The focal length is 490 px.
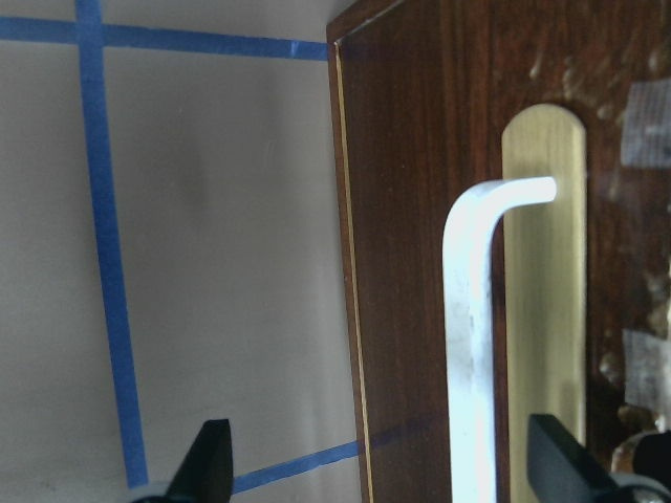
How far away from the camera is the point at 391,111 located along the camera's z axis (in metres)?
0.223

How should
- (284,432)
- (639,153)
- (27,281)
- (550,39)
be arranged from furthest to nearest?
1. (284,432)
2. (27,281)
3. (550,39)
4. (639,153)

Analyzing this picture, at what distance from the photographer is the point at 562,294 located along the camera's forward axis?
0.141 meters

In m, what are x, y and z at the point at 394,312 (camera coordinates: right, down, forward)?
(0.028, 0.030, 0.244)

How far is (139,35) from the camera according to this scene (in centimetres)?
23.3

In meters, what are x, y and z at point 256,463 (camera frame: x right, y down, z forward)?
(-0.047, 0.121, 0.280)

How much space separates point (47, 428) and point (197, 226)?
12.0 centimetres

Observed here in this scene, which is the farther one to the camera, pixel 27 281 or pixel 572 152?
pixel 27 281

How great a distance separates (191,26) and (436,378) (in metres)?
0.207

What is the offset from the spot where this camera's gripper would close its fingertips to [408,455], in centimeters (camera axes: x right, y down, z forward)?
(2.4, 4.7, 9.2)

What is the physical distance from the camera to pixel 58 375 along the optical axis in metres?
0.232

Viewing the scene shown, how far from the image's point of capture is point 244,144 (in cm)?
25.9

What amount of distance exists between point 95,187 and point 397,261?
148mm

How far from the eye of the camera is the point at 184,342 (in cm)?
25.6

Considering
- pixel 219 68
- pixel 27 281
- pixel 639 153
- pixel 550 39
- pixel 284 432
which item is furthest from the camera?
pixel 284 432

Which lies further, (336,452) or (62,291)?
(336,452)

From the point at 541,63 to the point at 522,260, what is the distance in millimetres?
60

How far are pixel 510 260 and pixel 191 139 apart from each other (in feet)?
0.556

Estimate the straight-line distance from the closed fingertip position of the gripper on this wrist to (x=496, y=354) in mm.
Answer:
49

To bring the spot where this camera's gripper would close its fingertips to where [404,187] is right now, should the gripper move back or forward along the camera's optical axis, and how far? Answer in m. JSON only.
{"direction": "forward", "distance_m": 0.061}

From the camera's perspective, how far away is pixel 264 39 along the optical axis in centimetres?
25.8

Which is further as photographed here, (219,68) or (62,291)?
(219,68)

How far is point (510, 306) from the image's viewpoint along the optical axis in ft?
0.524

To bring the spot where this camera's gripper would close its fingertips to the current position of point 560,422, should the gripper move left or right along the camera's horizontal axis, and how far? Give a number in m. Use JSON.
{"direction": "right", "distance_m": 0.049}

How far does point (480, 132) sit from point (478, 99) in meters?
0.012

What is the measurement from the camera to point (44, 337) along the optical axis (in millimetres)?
228

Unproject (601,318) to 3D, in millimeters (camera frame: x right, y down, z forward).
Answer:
(73, 18, 135)
